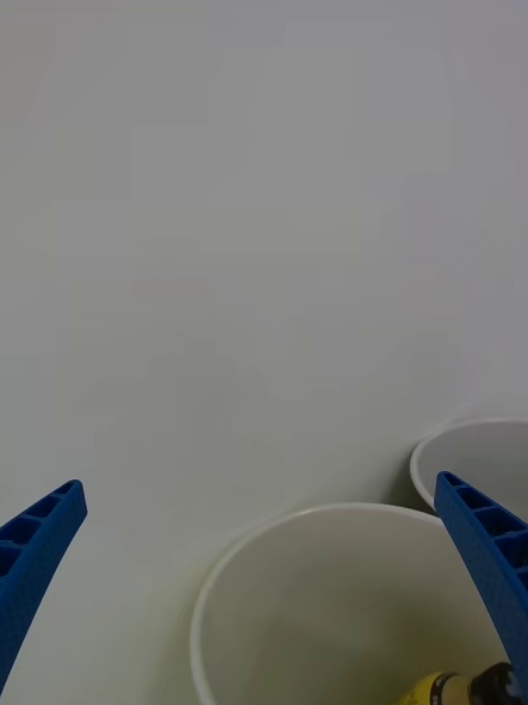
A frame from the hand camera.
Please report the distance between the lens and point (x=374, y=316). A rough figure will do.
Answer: 0.38 metres
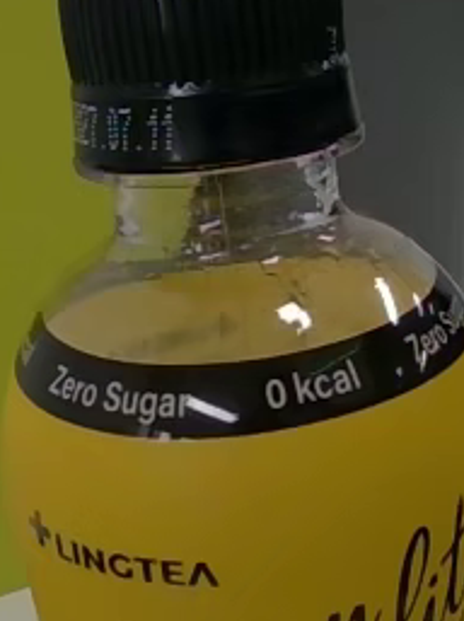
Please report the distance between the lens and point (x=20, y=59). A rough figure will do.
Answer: 0.28 metres
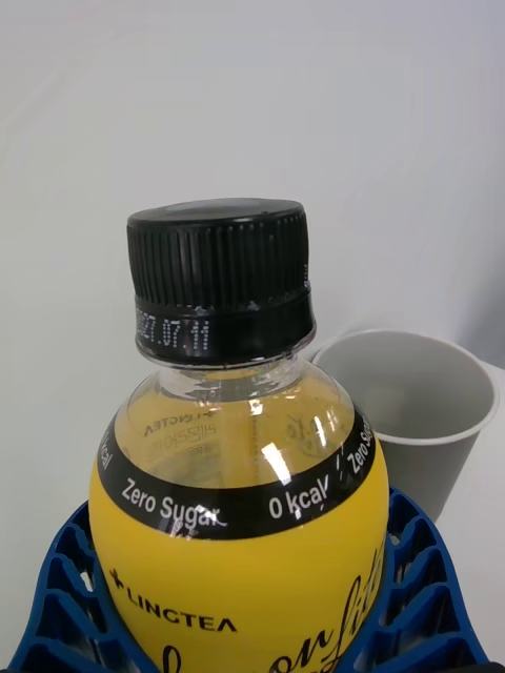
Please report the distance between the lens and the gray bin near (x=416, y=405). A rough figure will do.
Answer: 0.57 metres
